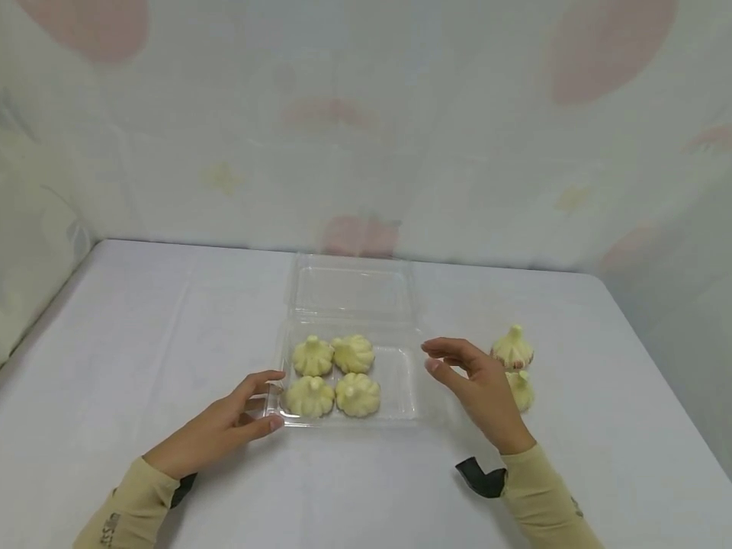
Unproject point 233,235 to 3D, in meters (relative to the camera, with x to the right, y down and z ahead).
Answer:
(-0.251, -0.083, 0.669)

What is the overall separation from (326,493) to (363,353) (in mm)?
190

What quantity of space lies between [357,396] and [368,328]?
16.4cm

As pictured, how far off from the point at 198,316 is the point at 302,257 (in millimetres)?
222

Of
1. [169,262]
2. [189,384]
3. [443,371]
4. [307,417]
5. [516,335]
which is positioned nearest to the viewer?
[443,371]

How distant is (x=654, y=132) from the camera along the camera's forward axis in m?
0.563

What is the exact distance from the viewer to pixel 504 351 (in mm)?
563

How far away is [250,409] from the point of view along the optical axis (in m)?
0.472

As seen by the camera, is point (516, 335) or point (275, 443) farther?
point (516, 335)

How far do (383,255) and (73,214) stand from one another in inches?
21.84

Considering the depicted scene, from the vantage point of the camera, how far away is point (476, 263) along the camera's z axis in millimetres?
762

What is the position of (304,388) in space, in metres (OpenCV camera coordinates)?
(-0.078, 0.160, 0.453)

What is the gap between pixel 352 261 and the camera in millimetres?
721

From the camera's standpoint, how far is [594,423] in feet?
1.739

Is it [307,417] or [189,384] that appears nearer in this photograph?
[307,417]

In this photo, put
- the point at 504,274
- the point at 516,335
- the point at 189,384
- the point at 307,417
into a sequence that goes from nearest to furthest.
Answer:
the point at 307,417
the point at 189,384
the point at 516,335
the point at 504,274

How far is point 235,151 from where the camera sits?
21.10 inches

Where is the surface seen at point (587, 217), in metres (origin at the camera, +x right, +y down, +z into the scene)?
(0.413, -0.118, 0.681)

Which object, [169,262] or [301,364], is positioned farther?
[169,262]

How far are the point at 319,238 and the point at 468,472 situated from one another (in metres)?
0.469

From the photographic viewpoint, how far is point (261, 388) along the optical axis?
44.6 centimetres

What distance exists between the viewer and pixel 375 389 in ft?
1.587

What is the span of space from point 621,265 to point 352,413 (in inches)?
25.78
